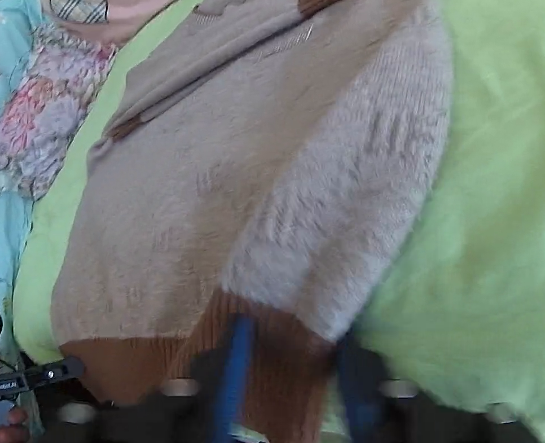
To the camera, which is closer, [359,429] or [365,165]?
[359,429]

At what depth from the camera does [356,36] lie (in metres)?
0.201

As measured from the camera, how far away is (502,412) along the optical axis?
60mm

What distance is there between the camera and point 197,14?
1.472 ft

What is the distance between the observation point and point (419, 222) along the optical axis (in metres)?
0.107

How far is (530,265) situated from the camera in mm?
76

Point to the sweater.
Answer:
(268, 178)

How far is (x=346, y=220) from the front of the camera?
4.35 inches

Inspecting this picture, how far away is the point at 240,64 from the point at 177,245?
0.201 metres

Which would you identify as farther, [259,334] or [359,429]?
[259,334]

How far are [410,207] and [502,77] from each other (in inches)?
3.01

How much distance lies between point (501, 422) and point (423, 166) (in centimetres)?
8.0

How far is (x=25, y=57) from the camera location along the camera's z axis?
2.177ft

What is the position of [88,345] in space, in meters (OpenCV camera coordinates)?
(-0.154, 0.101, 0.246)

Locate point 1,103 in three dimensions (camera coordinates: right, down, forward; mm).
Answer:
(-659, -291, 614)

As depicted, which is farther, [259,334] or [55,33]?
[55,33]

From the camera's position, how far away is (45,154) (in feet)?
2.198

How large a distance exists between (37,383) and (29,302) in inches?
10.24
